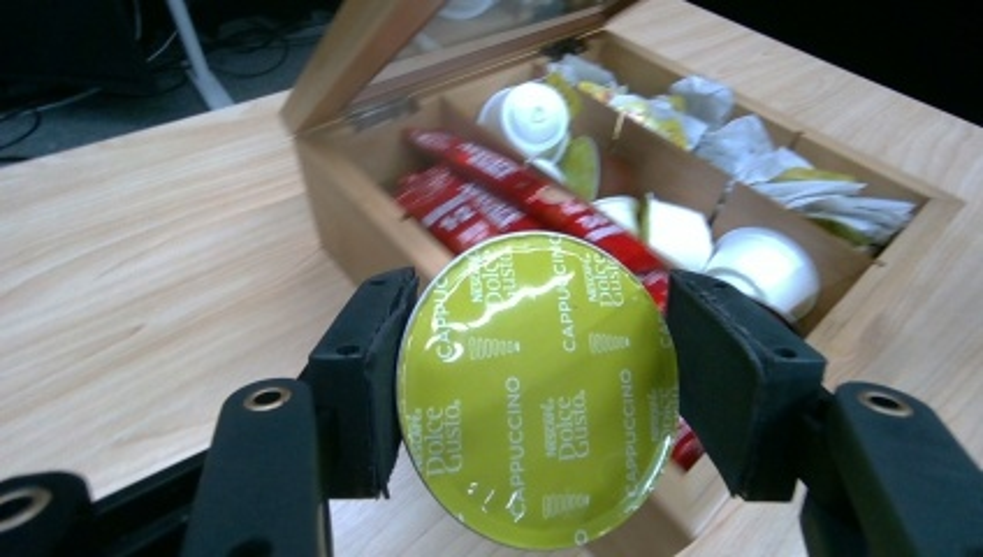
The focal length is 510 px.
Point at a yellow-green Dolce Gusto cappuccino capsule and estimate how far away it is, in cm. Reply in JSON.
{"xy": [541, 395], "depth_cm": 7.4}
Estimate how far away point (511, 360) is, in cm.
7.4
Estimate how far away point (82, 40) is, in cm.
123.2
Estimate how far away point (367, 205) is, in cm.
21.0
